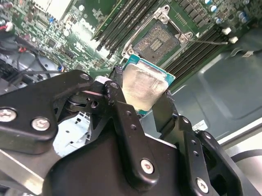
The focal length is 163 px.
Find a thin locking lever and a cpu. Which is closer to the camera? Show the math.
Thin locking lever: at (212, 42), depth: about 26.0 cm
Cpu: at (144, 84), depth: about 14.3 cm
Compare the depths: 14.3 < 26.0
Answer: cpu
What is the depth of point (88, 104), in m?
0.105
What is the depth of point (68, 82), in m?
0.092
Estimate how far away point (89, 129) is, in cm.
27.2
